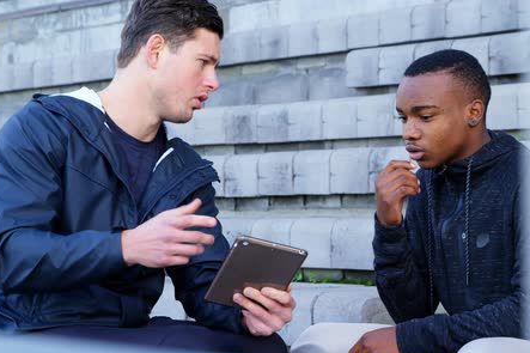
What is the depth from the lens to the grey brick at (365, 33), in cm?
528.5
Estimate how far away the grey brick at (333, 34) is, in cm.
542.6
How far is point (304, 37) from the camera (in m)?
5.559
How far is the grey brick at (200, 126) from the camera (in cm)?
566.4
